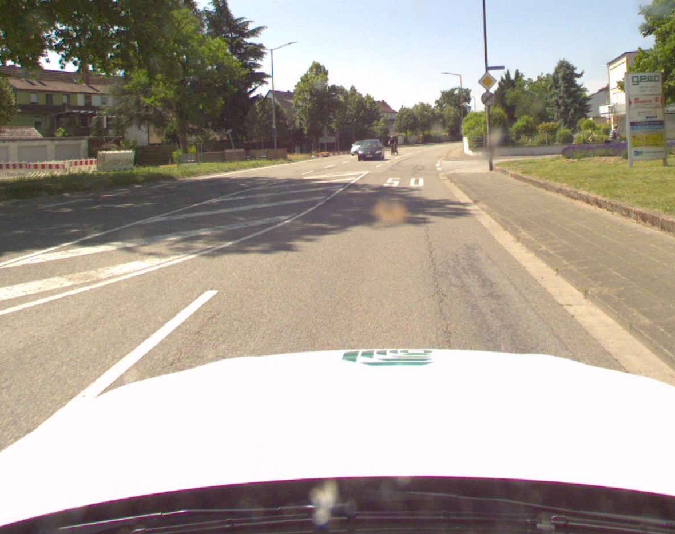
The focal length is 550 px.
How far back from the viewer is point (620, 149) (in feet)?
65.0

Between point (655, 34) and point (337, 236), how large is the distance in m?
17.4

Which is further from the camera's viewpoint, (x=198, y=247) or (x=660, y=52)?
(x=660, y=52)

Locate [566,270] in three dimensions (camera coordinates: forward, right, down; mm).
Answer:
(6314, 2622, 30)

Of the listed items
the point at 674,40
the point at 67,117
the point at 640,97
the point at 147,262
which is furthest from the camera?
the point at 67,117

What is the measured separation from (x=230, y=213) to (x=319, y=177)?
1280cm

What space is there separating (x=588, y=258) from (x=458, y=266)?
1.56 m

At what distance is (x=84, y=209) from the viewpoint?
48.4 feet

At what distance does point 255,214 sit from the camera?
40.2 ft

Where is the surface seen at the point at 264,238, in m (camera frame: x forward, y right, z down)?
(9.24, -1.15, -0.50)

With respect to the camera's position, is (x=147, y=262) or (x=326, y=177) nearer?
(x=147, y=262)

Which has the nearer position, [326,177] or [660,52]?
[660,52]

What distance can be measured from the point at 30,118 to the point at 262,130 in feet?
88.3

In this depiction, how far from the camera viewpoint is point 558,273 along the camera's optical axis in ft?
21.0

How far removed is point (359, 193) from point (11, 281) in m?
11.1

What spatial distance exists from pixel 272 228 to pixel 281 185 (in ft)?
35.8

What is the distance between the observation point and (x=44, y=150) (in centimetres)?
4493

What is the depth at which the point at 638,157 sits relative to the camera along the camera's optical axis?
53.8 ft

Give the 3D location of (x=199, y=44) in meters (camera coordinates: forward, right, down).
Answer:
(46.50, -12.04, -19.02)

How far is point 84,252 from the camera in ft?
27.7

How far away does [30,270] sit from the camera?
7.30 meters

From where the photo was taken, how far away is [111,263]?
7.61 meters

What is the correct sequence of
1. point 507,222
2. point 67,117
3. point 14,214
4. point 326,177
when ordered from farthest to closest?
point 67,117 > point 326,177 > point 14,214 > point 507,222
